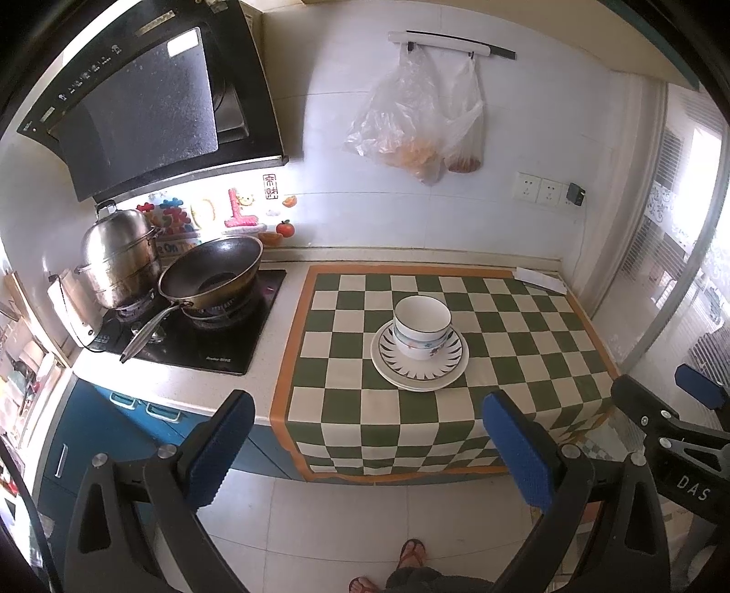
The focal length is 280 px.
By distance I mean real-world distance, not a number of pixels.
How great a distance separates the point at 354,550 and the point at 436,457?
0.686 meters

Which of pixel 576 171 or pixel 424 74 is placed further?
pixel 576 171

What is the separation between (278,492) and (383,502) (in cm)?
45.4

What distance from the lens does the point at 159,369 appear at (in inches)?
21.83

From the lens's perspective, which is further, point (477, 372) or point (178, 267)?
point (178, 267)

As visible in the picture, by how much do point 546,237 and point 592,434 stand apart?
2.409 feet

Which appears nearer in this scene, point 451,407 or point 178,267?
point 451,407

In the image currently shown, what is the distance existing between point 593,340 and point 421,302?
0.571 m

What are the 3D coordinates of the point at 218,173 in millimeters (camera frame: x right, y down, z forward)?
(-398, -361, 606)

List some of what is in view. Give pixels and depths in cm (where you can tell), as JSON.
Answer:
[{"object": "steel steamer pot", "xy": [120, 260]}, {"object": "white bowl", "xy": [423, 327], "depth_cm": 52.5}, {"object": "dark wok", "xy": [212, 276], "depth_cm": 72.4}]

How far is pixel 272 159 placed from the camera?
595 mm

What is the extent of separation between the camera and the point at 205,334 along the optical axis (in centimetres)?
64.5

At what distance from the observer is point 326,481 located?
1.011m

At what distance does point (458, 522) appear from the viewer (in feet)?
2.890

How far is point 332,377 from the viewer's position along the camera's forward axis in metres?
0.568

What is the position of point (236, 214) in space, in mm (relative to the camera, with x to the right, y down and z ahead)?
(-420, -303, 792)

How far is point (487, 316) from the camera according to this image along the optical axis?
0.706 meters

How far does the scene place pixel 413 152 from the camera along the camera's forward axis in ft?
1.817
